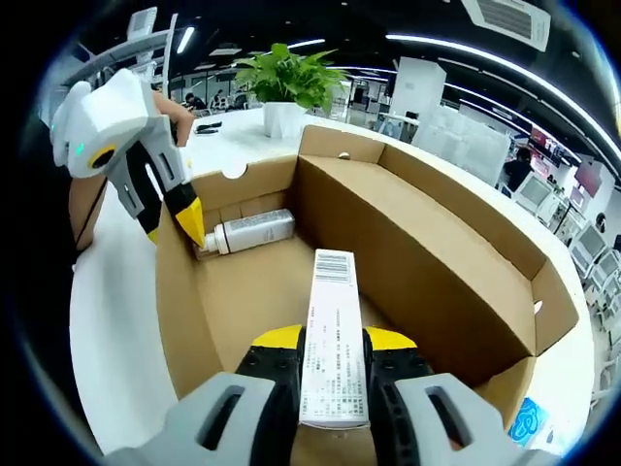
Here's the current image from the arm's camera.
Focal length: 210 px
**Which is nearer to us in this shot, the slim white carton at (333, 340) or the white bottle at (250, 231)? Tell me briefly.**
That would be the slim white carton.

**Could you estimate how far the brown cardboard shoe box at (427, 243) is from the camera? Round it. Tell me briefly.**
The camera is 13 cm from the brown cardboard shoe box at (427, 243).

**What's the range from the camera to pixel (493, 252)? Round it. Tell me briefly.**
The camera is 17 cm from pixel (493, 252).

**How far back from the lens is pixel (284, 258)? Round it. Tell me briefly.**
Its depth is about 22 cm.

